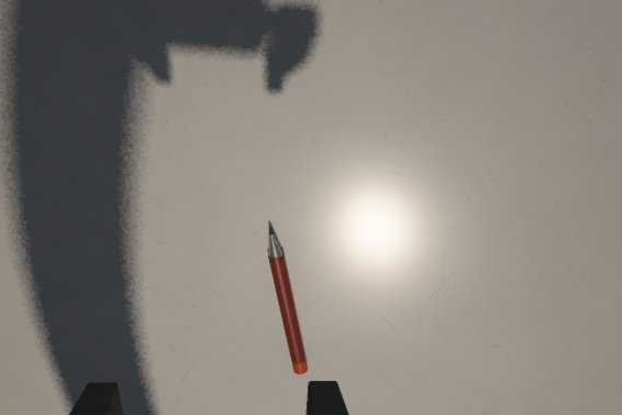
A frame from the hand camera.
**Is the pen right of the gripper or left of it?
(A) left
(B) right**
B

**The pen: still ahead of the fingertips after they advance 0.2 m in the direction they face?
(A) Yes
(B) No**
B

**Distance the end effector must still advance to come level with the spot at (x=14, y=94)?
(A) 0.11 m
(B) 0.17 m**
B

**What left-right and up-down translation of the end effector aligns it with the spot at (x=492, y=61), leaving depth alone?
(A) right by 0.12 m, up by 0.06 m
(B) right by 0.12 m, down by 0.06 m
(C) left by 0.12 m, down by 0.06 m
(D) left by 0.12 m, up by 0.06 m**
A

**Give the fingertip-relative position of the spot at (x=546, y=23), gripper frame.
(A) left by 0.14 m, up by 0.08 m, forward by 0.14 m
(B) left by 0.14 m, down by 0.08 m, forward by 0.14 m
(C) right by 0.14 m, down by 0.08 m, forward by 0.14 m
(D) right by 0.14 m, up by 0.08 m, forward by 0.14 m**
D

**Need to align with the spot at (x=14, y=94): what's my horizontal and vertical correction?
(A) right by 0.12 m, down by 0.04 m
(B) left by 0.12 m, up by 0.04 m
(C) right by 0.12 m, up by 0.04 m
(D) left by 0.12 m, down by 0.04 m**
B

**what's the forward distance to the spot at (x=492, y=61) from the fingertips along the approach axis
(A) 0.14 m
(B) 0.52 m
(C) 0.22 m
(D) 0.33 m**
A

